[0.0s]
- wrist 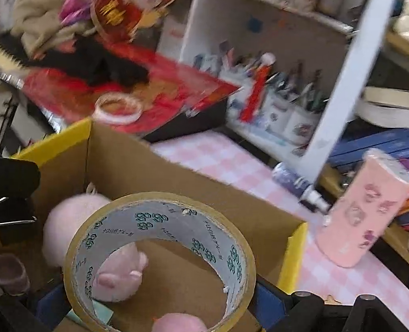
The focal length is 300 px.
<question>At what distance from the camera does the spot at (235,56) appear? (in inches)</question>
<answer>~30.7 inches</answer>
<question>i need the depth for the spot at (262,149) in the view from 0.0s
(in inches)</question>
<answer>~25.0 inches</answer>
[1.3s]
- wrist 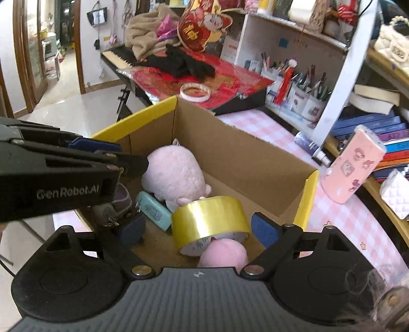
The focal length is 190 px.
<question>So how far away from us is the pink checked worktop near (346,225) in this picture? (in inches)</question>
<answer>~11.7 inches</answer>
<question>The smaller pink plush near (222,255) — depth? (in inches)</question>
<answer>~6.2 inches</answer>
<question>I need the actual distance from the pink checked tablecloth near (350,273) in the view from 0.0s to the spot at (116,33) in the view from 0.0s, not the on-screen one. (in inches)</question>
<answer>~29.6 inches</answer>
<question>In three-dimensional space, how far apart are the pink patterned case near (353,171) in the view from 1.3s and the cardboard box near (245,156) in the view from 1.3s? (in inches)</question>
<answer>~9.4 inches</answer>
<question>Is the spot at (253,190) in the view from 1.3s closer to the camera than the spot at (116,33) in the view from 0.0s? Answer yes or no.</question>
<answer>yes</answer>
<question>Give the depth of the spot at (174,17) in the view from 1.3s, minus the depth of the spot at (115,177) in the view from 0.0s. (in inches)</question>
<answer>17.5 inches</answer>
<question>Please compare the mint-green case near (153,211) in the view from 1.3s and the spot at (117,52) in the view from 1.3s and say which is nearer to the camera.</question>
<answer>the mint-green case near (153,211) in the view from 1.3s</answer>
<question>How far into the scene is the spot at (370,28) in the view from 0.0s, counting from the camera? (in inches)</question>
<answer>~15.1 inches</answer>
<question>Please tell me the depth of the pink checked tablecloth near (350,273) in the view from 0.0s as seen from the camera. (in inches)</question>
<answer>~15.5 inches</answer>
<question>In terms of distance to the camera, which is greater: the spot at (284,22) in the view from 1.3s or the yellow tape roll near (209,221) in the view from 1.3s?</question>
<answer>the spot at (284,22) in the view from 1.3s</answer>
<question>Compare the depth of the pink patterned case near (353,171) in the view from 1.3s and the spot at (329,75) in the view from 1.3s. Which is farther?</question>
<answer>the spot at (329,75) in the view from 1.3s</answer>
